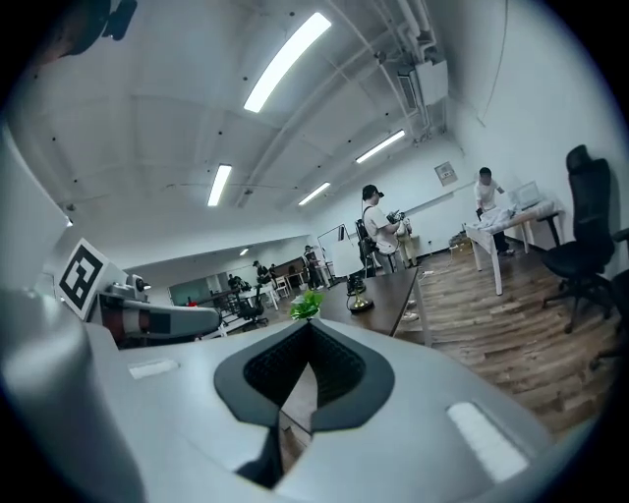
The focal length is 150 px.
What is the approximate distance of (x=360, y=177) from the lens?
4194mm

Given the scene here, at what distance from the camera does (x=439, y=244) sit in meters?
3.234

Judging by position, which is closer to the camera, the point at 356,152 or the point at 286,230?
the point at 356,152

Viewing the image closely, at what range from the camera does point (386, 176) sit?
370.8 cm

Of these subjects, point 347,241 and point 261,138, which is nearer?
point 347,241

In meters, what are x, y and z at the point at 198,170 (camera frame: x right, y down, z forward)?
(-2.336, -1.587, 2.360)

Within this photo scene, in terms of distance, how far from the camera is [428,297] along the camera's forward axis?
5.995 feet

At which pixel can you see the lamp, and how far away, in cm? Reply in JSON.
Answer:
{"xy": [359, 303], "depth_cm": 73.6}

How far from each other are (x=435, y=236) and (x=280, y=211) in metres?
4.775

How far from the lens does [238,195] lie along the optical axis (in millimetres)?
3612

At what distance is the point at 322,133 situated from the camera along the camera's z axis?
2588 mm

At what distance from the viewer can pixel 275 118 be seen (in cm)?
199.8

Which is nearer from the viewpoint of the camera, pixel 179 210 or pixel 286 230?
pixel 179 210

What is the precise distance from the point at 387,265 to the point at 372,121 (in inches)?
121.31

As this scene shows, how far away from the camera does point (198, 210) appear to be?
3302 mm

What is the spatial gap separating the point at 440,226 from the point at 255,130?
15.440ft

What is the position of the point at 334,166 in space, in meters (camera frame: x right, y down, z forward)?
(0.552, -2.136, 3.557)

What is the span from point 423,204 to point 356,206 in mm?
1941
